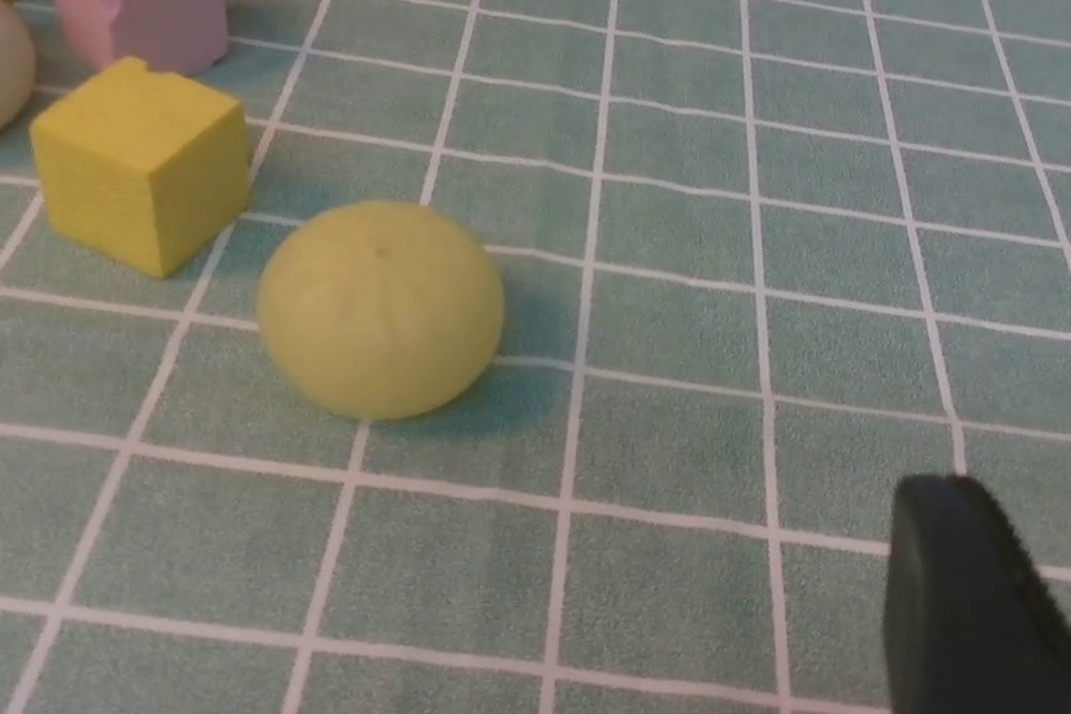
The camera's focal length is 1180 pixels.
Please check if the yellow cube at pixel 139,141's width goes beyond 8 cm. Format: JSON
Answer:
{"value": false}
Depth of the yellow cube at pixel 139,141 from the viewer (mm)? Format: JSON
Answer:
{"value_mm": 280}
